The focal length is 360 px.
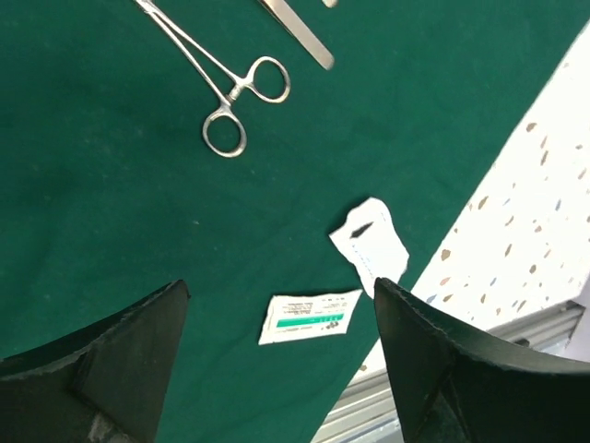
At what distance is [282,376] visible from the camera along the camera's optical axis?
325mm

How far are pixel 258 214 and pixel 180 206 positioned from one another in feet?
0.175

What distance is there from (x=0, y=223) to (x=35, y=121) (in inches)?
2.13

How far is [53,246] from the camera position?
7.50 inches

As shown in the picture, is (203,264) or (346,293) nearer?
(203,264)

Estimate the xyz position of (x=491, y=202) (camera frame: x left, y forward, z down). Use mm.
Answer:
(-210, 393, -24)

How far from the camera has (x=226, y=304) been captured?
263 mm

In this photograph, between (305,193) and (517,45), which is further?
(517,45)

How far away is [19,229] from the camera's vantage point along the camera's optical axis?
180 millimetres

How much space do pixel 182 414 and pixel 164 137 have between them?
0.218 meters

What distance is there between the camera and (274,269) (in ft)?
0.894

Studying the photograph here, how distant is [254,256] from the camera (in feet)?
0.849

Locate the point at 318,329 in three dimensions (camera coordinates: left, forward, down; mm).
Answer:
(-16, 322, 94)

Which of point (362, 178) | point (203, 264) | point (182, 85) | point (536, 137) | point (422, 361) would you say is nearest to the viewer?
point (422, 361)

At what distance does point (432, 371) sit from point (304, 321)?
22.7 centimetres

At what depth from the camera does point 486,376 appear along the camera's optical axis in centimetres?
6.3

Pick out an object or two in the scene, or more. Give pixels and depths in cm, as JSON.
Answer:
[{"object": "forceps", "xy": [235, 97], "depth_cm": 20.9}]

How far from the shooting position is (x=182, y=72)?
0.624 ft
